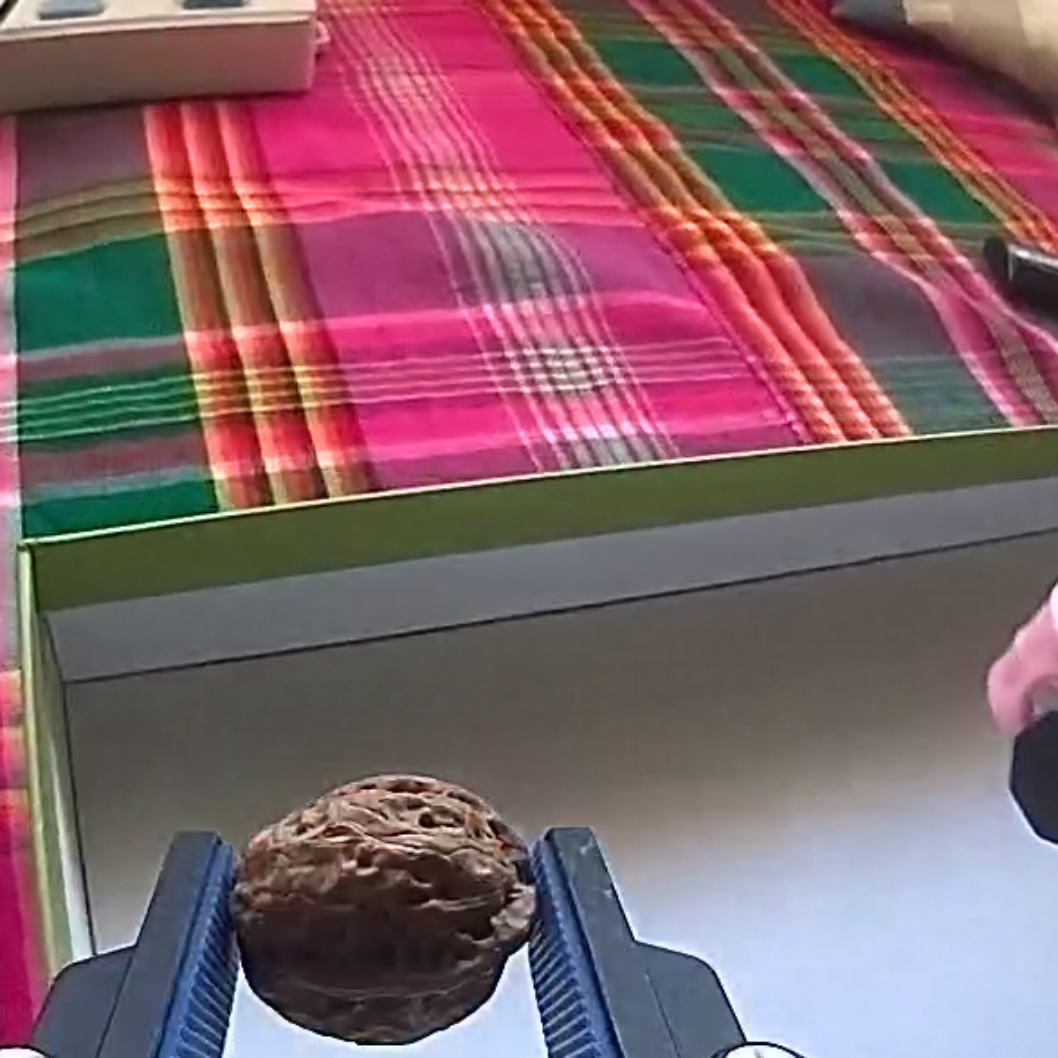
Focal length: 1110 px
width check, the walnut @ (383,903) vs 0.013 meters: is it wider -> yes
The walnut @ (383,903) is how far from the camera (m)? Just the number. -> 0.104
